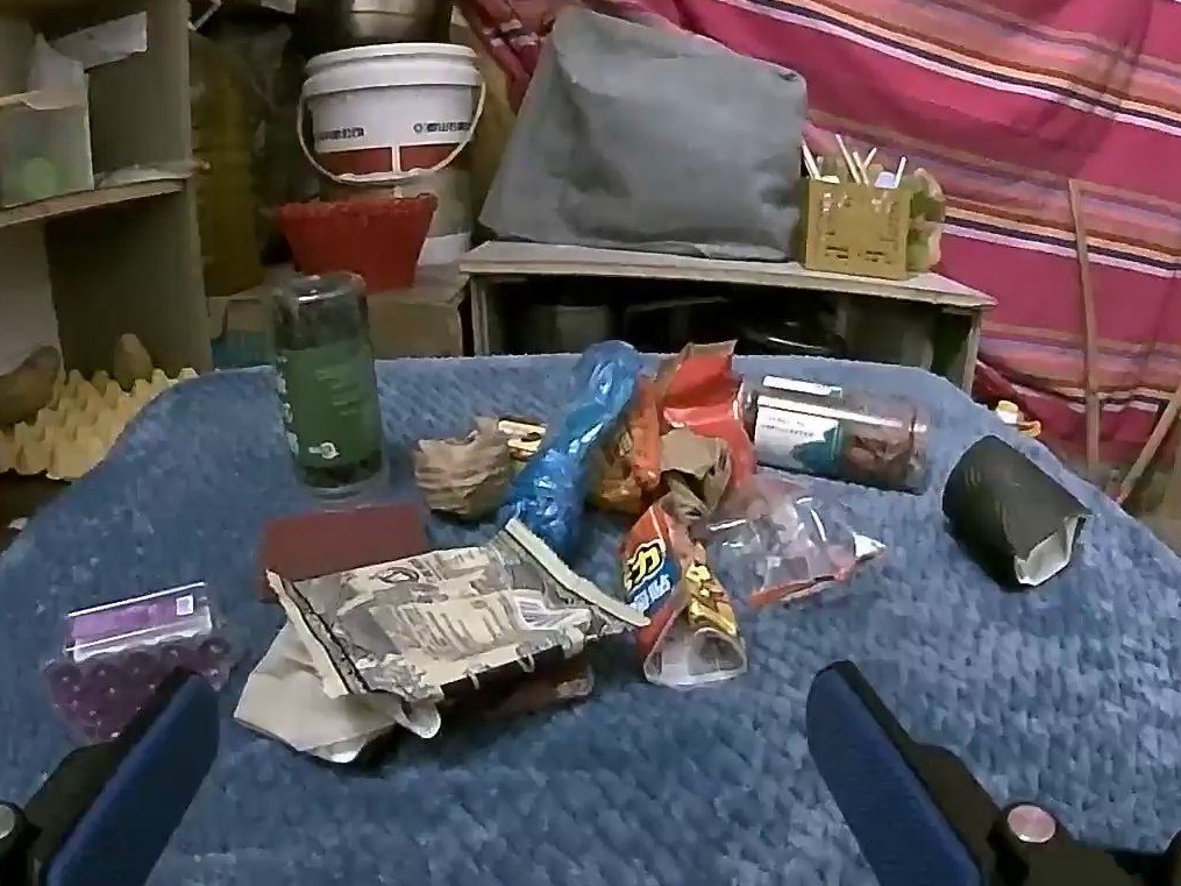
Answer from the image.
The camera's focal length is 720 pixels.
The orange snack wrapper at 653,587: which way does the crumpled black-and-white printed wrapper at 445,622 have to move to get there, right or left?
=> right
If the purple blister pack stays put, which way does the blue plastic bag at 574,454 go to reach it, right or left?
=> left
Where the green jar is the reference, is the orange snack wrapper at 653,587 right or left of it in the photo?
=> right
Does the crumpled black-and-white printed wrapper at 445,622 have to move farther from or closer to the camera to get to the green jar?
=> farther
